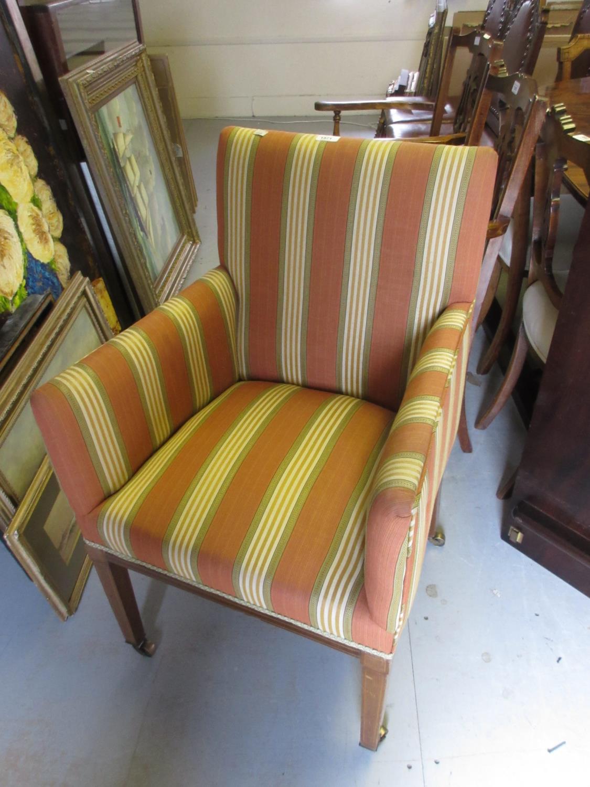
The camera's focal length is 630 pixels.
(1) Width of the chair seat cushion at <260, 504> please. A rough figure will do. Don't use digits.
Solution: Forty-four centimetres
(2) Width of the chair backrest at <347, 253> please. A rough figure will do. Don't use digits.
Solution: Fifty-seven centimetres
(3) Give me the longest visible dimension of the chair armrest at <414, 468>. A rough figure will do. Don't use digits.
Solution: Forty-nine centimetres
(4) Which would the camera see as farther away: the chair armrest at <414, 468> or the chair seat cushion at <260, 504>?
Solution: The chair seat cushion
